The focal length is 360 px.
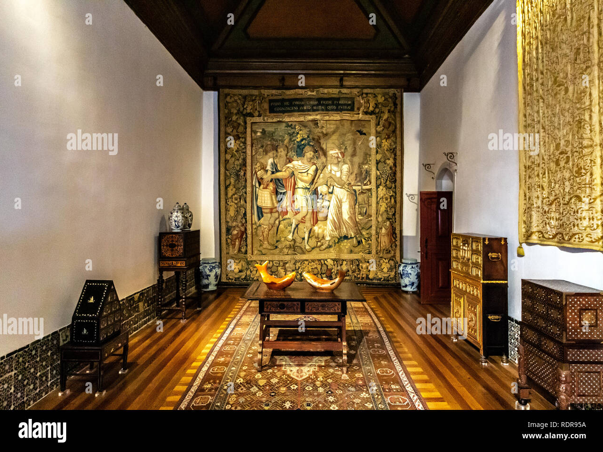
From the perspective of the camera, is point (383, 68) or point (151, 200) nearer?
point (151, 200)

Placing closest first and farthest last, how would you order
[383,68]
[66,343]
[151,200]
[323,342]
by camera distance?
[66,343] < [323,342] < [151,200] < [383,68]

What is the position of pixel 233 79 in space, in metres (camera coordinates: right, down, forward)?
(-1.71, -3.70, 9.21)

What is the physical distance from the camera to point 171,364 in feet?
14.6

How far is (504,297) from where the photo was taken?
456 cm

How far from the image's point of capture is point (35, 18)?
138 inches

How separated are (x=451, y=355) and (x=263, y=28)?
8.00 metres

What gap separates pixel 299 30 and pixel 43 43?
20.7 feet

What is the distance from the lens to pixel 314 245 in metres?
9.24

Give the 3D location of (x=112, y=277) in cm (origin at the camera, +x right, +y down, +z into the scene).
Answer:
(-253, 69, 488)

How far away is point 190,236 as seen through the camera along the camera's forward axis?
6.67 m

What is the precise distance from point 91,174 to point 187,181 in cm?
363

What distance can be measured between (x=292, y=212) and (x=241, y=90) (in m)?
3.36

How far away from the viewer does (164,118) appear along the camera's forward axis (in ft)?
22.1

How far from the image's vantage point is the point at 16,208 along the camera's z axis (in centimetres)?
326

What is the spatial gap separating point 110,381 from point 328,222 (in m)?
6.19

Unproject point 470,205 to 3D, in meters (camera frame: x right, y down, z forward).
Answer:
(2.82, -0.34, 6.06)

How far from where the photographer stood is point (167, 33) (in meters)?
6.75

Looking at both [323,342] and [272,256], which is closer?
[323,342]

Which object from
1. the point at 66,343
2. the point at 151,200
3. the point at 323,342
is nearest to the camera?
the point at 66,343

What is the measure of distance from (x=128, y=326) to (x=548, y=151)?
5.81 meters

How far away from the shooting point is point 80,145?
4224mm

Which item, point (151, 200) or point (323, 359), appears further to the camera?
point (151, 200)
